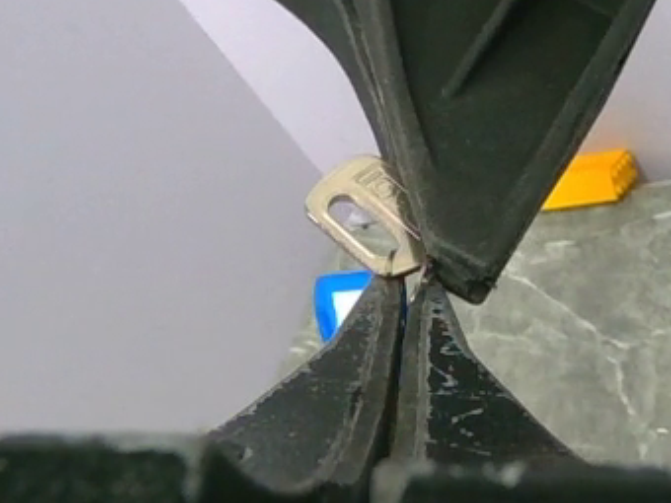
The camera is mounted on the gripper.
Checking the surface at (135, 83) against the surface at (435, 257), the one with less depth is the surface at (435, 257).
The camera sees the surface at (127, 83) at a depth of 32.1 in.
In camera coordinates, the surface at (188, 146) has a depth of 34.2 in.
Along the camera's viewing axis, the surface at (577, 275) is 30.6 in out.
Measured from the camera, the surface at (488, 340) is 31.1 in away.
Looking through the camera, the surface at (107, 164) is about 31.3 in away.
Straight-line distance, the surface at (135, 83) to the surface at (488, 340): 16.1 in.
